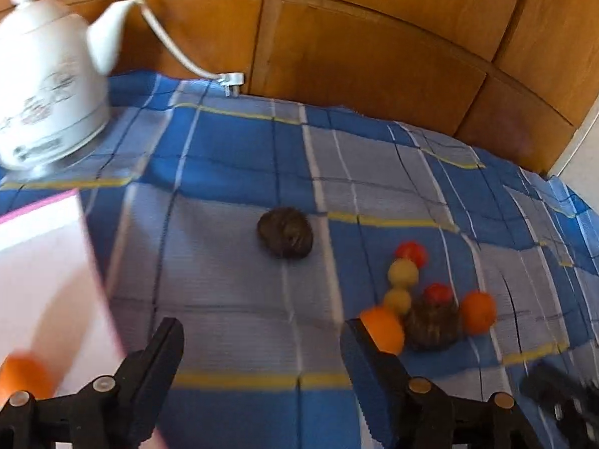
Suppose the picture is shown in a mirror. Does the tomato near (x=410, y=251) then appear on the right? no
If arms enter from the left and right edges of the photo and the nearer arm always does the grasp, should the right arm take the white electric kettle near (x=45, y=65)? no
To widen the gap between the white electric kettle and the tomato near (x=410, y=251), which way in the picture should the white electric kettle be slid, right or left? left
